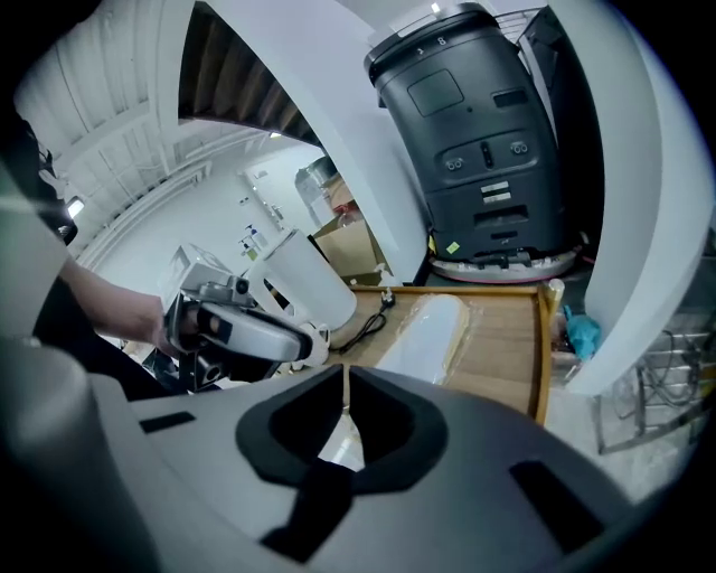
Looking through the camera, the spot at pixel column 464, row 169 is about 18 inches away.
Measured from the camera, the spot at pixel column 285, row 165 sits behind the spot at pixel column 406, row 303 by 102 inches.
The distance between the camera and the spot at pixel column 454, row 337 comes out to 9 inches.
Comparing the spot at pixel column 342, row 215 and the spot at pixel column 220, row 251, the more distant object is the spot at pixel column 220, row 251.
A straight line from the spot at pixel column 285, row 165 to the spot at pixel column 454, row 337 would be 160 inches long.
